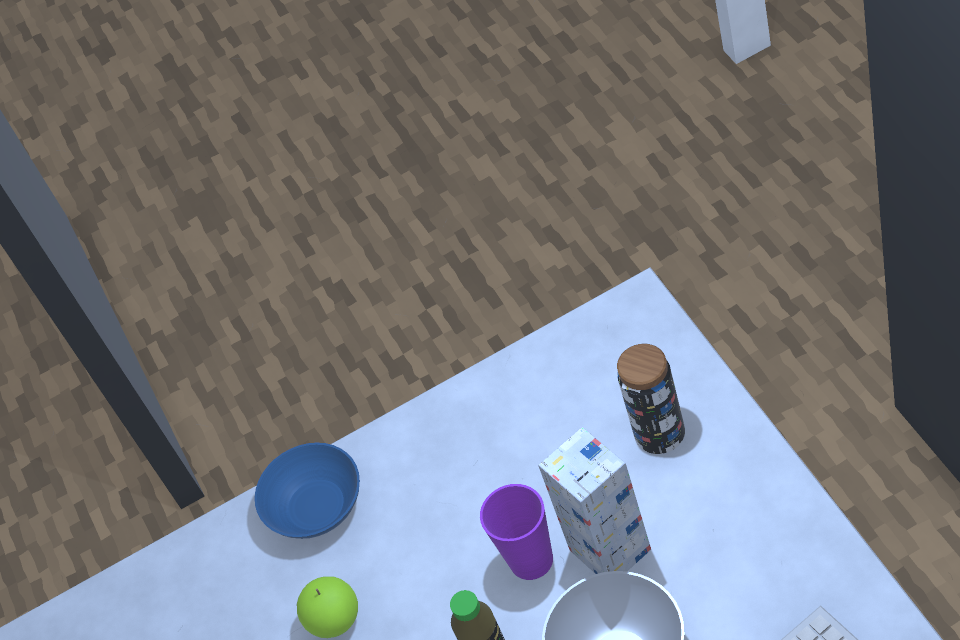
How far does the box at pixel (x=595, y=504) sit from the jar at pixel (x=650, y=398) (meters)? Approx. 0.17m
Estimate the bowl at pixel (x=307, y=490)'s real width, not how big it looks in the image. Answer in meters. Approx. 0.12m
Please tell me the depth of the bowl at pixel (x=307, y=490) as seen from the camera. Answer in meters. Approx. 2.23m
The cup at pixel (x=514, y=521) is how far from the camera (meters)? Approx. 2.09m
Grasp planning: width of the jar at pixel (x=650, y=398) (meters)? Approx. 0.06m
Please compute the straight-line distance between the bowl at pixel (x=307, y=490) and the cup at pixel (x=514, y=521). Answer in meters. Approx. 0.29m
